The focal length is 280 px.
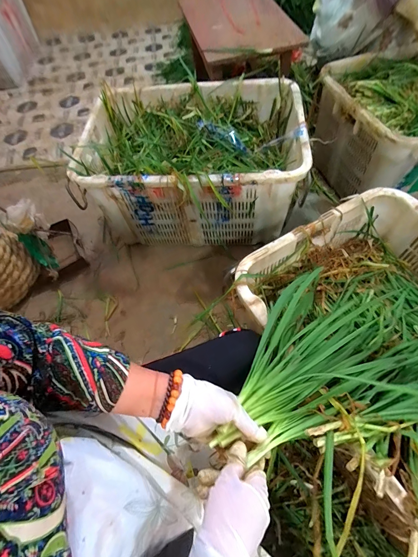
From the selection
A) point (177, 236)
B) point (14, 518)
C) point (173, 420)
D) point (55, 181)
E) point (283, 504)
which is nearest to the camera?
point (14, 518)

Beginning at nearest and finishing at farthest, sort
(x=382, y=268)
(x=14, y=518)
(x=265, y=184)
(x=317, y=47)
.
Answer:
(x=14, y=518) → (x=382, y=268) → (x=265, y=184) → (x=317, y=47)

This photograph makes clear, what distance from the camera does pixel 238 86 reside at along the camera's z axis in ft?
3.370

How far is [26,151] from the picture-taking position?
1.622 meters

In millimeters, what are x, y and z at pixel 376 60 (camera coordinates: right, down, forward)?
(629, -819, 1063)

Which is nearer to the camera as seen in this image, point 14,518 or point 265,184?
point 14,518

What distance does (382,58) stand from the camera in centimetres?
105.5

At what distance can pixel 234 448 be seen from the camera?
1.129 ft

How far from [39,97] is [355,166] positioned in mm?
2205

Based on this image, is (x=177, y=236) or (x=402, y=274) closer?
(x=402, y=274)

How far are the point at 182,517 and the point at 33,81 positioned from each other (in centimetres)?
287.8

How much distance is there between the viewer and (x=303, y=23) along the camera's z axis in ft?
6.376

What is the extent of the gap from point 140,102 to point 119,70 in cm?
147.7

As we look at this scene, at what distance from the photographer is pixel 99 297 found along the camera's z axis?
1.033 m

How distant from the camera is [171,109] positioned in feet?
3.646

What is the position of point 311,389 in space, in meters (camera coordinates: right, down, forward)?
(0.157, 0.169, 0.432)

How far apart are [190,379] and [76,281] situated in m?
0.907

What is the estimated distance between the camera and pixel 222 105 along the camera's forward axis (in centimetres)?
106.3

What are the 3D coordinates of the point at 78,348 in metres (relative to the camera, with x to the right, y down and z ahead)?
(-0.146, 0.079, 0.318)

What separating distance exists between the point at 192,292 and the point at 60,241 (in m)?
0.659

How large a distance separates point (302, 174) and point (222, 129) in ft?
1.199

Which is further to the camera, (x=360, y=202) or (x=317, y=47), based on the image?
(x=317, y=47)

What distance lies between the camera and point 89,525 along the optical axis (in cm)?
24.4
